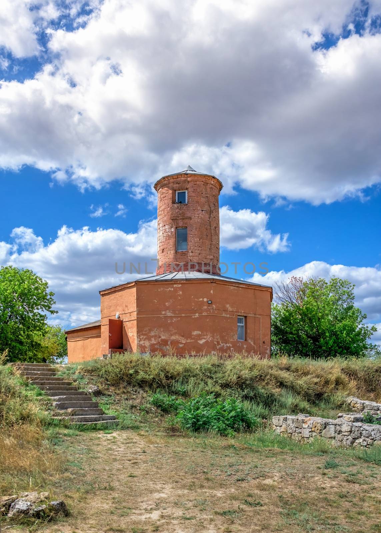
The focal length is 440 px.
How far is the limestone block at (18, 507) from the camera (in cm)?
562.1
